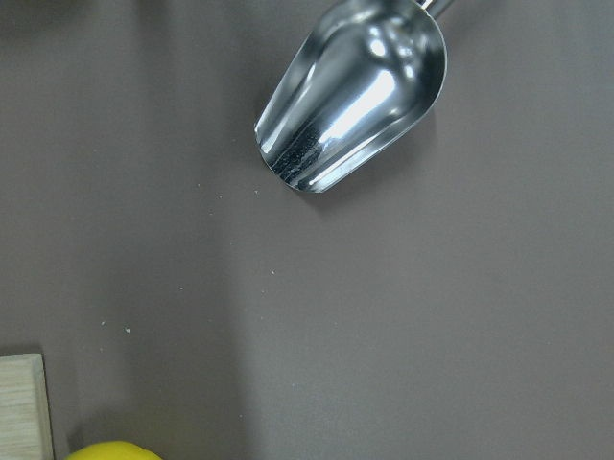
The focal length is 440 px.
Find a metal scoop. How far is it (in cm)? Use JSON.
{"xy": [355, 90], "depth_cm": 31.2}
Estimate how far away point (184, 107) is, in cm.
33.9
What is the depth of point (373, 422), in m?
0.34
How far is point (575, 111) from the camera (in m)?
0.34
